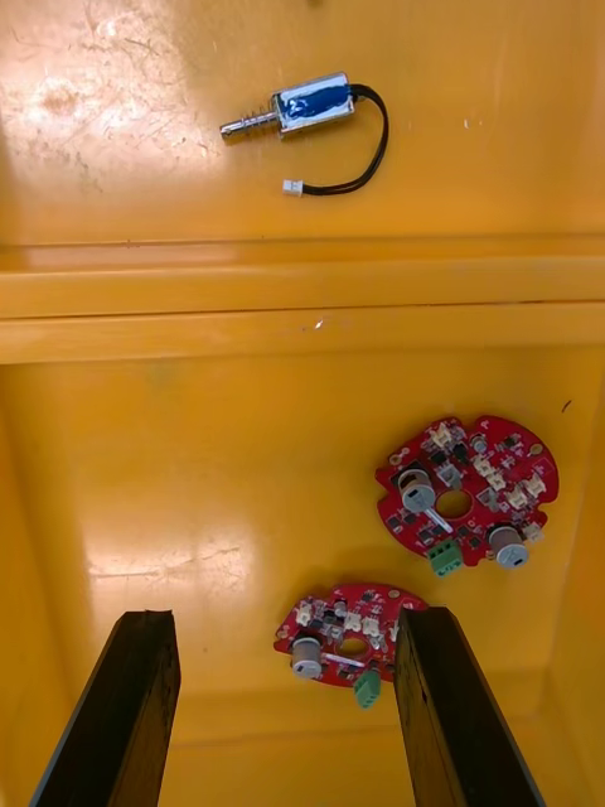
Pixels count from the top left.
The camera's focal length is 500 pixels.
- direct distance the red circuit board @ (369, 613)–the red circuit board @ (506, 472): 10.7 centimetres
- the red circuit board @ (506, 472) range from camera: 25.0 centimetres
